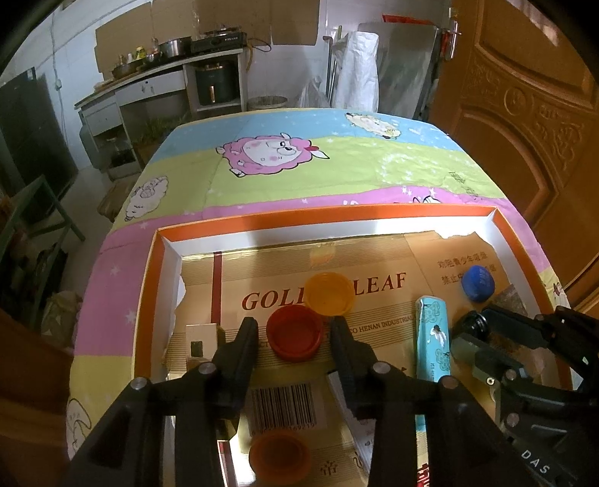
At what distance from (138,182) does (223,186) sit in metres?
0.13

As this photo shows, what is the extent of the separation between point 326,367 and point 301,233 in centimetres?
9.0

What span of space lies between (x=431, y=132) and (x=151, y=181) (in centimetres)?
47.7

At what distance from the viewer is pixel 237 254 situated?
0.16 metres

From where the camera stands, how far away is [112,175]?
4.421 feet

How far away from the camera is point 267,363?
0.11 m

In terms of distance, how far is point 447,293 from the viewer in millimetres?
145

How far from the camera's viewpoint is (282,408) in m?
0.10

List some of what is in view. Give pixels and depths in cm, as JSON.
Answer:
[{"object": "orange cap", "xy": [280, 456], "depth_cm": 7.4}, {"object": "yellow cap", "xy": [329, 294], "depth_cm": 13.3}, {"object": "small cream box", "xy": [201, 340], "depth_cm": 10.1}, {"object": "red cap", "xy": [295, 332], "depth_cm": 11.8}, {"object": "orange-rimmed cardboard tray", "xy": [299, 221], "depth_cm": 15.6}]

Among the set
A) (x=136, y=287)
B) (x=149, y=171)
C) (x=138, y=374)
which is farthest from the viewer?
(x=149, y=171)

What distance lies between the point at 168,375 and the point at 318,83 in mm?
1383

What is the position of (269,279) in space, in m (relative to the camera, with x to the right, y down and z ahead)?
(-0.019, 0.023, 0.150)

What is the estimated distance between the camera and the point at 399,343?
0.12 m

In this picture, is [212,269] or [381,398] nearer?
[381,398]

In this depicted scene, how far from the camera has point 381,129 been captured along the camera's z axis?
0.34m

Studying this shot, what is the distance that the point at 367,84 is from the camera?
0.97 metres

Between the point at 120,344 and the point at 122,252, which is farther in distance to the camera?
the point at 122,252

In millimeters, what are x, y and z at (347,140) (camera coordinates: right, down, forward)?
(64, -139, 291)
